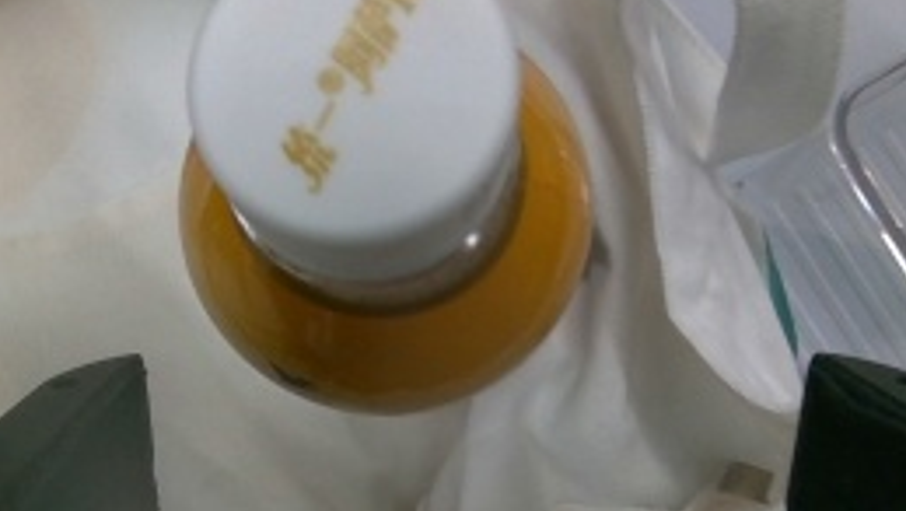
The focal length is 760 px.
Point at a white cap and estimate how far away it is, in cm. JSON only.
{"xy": [355, 61], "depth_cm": 6.6}
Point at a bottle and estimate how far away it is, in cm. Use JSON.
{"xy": [390, 211], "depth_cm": 6.5}
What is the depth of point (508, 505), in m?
0.183
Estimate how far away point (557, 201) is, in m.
0.098
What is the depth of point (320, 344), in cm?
9.9
